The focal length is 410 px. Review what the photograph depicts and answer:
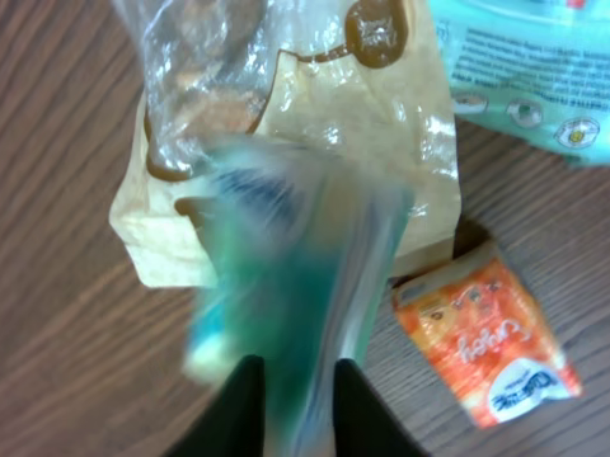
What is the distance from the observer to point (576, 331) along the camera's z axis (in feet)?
0.636

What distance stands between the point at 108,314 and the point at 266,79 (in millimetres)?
157

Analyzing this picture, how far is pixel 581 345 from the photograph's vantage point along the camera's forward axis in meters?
0.196

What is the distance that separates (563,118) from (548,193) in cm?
4.8

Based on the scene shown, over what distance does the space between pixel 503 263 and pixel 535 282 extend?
0.023 meters

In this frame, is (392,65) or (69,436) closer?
(392,65)

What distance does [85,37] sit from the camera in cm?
18.0

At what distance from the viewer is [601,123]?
133 mm

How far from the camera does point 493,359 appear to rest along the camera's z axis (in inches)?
6.88

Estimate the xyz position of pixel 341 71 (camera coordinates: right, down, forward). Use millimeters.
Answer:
(13, -56, 146)

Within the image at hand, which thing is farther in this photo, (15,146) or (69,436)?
(69,436)

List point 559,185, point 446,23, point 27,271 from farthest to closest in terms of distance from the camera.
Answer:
point 27,271
point 559,185
point 446,23

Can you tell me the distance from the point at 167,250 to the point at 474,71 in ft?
0.498

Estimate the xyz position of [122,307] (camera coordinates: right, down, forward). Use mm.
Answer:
(-99, 43, 223)

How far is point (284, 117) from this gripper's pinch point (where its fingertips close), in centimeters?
9.5

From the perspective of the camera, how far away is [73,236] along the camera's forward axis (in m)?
0.213

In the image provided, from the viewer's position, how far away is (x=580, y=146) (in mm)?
138

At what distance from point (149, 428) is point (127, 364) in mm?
46

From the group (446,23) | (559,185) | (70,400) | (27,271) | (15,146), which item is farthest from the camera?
(70,400)

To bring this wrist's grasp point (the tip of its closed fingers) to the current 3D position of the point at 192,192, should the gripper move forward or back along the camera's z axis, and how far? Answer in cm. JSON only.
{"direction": "forward", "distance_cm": 6.4}

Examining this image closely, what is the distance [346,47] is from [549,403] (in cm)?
19.7

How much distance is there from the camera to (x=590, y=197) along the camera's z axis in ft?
0.571

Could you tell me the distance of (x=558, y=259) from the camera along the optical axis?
0.184 meters

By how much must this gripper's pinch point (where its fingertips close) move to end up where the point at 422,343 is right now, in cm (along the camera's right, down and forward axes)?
(5.2, 1.6, 8.5)

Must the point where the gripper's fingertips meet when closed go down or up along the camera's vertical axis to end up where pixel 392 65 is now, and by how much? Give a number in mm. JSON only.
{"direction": "up", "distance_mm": 91}

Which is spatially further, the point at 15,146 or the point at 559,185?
the point at 15,146

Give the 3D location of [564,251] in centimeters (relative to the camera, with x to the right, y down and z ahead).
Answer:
(11.5, 1.0, 18.3)
